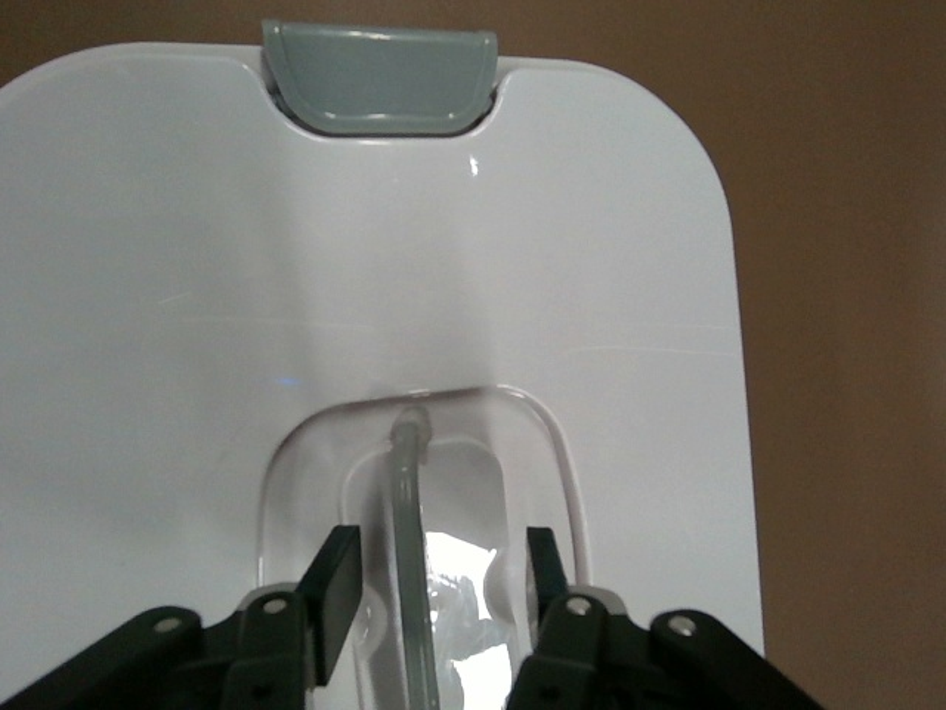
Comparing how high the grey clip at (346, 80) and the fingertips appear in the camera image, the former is higher.
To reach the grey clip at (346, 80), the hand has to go left.
